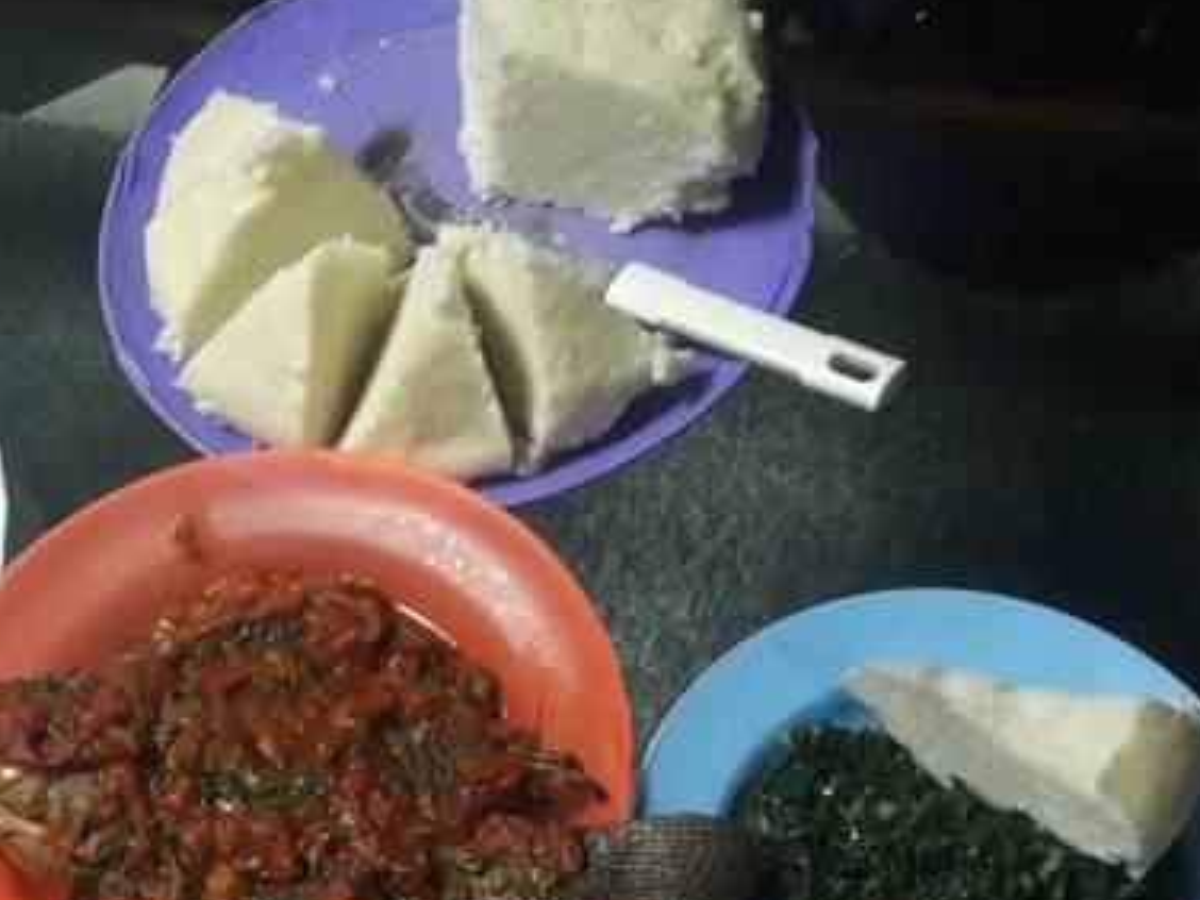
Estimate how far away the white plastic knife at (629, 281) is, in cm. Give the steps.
Edge pixels: (357, 155), (887, 403)
Real size across the view ≈ 28.0 cm
Size in the image = √((887 − 357)² + (403 − 155)²) = 585 px
Focal length ≈ 1720 px
Distance = focal length × real size ÷ size in the image = 1720 × 28.0 ÷ 585 = 82.3 cm
